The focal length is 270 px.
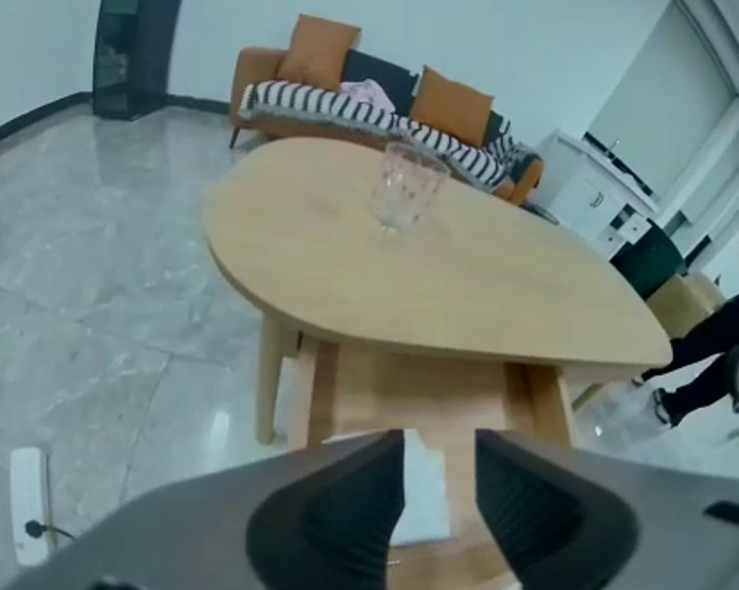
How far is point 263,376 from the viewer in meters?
0.392

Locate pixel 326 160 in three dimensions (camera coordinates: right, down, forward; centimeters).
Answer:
(-8.0, -22.6, 44.2)

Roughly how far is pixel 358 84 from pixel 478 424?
1.794 metres

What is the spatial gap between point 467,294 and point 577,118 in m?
2.285

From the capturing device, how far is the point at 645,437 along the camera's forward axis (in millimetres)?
705

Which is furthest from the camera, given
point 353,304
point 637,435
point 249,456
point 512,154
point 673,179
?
point 673,179

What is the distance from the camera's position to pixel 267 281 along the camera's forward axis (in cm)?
22.9

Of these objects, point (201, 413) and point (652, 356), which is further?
point (201, 413)

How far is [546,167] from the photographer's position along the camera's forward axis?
1609 millimetres

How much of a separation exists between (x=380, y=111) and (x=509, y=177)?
0.810m

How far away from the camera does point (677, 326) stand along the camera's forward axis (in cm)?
144.0

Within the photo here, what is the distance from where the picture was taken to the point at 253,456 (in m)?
0.507

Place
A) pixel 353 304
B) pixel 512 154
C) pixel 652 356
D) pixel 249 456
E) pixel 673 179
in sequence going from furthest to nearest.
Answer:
pixel 673 179
pixel 512 154
pixel 249 456
pixel 652 356
pixel 353 304

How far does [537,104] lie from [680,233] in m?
3.007

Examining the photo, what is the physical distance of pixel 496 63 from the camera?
1328 millimetres

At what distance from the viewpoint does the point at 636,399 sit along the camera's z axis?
0.847 metres

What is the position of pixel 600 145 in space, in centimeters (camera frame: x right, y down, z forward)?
(194.7, -138.7, 163.8)

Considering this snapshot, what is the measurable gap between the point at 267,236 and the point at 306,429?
0.590 ft

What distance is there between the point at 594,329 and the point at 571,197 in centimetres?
171.3

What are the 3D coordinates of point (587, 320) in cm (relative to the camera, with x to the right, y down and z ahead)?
(34.0, 4.2, 33.4)

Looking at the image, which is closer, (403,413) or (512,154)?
(403,413)

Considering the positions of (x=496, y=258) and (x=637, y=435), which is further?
(x=637, y=435)

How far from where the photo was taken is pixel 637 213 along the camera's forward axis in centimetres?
142.9
